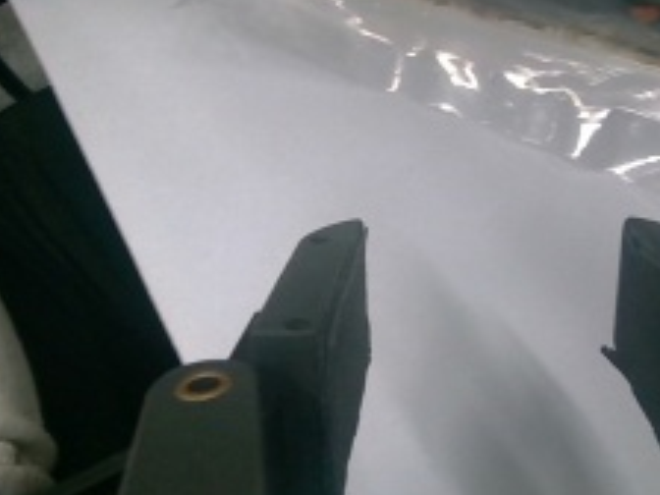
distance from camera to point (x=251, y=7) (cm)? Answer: I'd say 21.4 centimetres.
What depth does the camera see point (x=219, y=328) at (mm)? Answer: Around 155 millimetres.
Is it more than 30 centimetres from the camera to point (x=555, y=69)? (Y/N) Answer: N
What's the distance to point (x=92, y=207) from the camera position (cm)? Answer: The depth is 32.6 centimetres.
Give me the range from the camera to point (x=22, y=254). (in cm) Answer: Roughly 32.3 centimetres.
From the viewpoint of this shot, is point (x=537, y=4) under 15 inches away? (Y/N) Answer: Y
